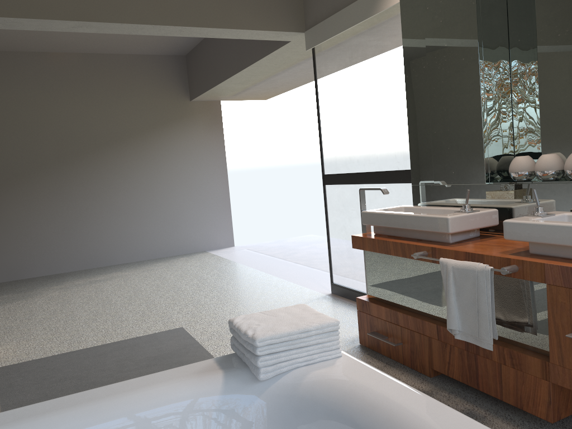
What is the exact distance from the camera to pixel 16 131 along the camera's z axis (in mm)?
6533

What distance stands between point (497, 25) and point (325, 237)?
5.59m

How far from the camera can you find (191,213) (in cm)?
762

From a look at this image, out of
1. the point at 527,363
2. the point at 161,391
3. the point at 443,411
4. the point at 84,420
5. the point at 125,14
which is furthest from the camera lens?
the point at 125,14

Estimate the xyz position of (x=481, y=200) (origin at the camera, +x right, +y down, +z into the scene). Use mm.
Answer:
(1090, -52, 2757)

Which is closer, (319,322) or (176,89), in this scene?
(319,322)

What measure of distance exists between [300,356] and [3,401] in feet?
6.81

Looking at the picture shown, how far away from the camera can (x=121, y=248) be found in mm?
7175

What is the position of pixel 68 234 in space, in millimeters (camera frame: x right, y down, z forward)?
(-3011, 343, 6856)

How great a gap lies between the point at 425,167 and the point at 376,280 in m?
0.78

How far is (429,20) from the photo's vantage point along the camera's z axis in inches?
115

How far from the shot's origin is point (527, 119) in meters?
2.69

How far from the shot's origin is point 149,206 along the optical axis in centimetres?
734

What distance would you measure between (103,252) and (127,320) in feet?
10.4

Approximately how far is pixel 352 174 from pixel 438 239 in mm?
1508

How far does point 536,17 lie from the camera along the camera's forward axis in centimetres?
258

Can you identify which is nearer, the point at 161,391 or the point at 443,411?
the point at 443,411

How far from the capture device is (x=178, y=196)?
7521 millimetres

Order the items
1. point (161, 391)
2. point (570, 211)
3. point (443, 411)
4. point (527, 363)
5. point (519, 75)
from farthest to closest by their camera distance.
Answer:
point (519, 75), point (570, 211), point (527, 363), point (161, 391), point (443, 411)

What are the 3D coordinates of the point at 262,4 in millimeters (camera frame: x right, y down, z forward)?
(-191, -1691, 4090)

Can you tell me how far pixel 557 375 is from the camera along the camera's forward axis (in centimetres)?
193

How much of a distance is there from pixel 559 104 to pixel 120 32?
3082mm
